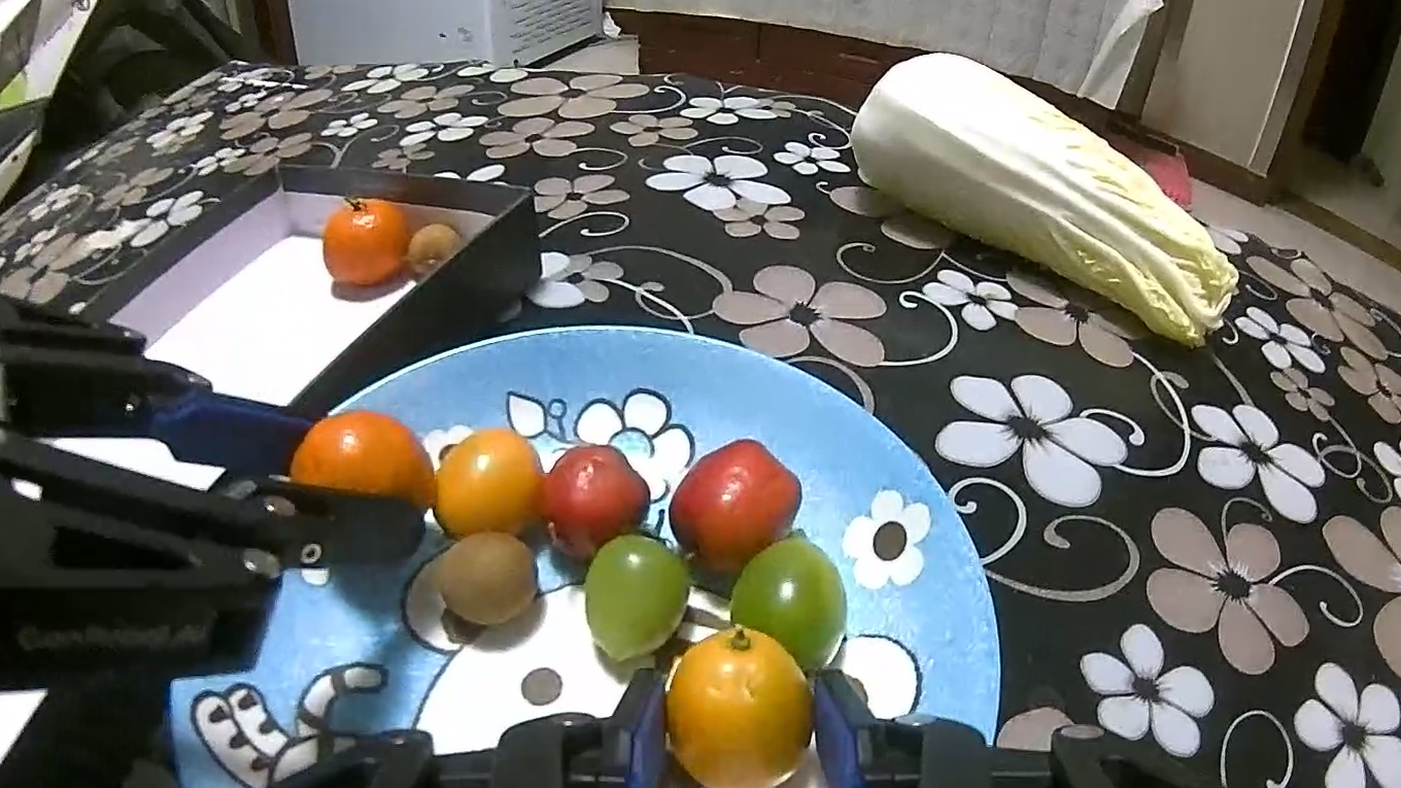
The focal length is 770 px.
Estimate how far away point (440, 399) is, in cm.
22.9
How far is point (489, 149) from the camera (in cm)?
41.9
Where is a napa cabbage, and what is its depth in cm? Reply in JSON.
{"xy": [1044, 186], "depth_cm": 30.9}
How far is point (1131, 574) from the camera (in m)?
0.230
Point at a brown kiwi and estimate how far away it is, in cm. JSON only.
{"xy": [485, 577], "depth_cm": 18.6}
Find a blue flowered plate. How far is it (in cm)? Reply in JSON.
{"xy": [929, 526], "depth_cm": 19.8}
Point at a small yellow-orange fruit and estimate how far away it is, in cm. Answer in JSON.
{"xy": [740, 722], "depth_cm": 13.6}
